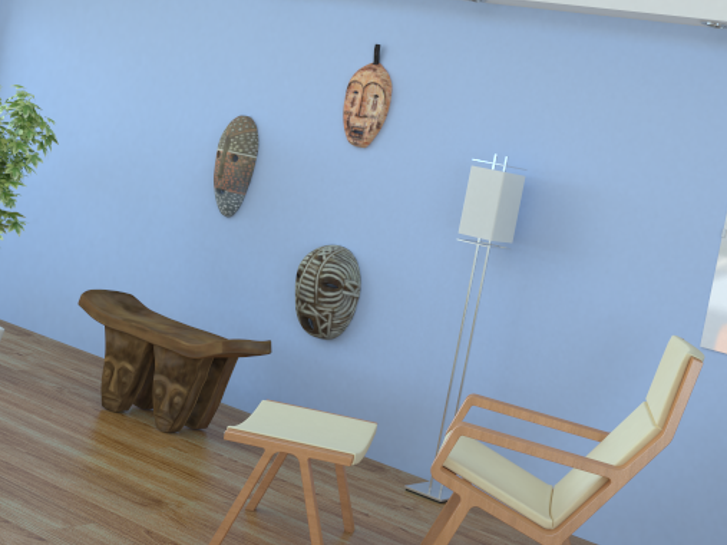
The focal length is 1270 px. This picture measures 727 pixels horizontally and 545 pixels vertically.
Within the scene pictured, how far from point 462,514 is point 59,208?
161 inches

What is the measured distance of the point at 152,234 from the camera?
23.2 ft

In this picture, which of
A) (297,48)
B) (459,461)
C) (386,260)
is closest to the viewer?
(459,461)

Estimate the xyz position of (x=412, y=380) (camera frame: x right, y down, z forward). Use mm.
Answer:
(229, 501, 5959)

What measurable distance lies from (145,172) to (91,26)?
102 centimetres

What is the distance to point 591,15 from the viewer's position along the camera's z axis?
17.8 ft

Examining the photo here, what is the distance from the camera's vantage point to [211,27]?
22.5 feet

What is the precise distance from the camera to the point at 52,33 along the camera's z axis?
7682 mm

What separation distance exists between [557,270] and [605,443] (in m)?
1.08

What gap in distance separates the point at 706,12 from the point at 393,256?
1924 mm

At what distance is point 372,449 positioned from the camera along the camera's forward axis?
20.0ft

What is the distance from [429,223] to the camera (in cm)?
593

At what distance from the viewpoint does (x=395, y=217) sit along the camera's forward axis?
238 inches

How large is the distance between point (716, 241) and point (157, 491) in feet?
7.89

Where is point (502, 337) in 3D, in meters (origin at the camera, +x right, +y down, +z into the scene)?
(0.62, 0.29, 5.66)

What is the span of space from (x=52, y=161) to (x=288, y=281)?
6.54 ft

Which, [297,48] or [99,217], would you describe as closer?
[297,48]

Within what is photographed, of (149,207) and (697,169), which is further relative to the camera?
(149,207)

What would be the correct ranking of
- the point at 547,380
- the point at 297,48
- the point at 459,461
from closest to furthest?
the point at 459,461
the point at 547,380
the point at 297,48

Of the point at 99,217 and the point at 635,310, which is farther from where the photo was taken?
the point at 99,217

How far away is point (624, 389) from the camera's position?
5.28m

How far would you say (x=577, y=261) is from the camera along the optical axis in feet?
17.9

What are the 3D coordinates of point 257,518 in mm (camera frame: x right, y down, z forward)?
(-392, 917, 4883)
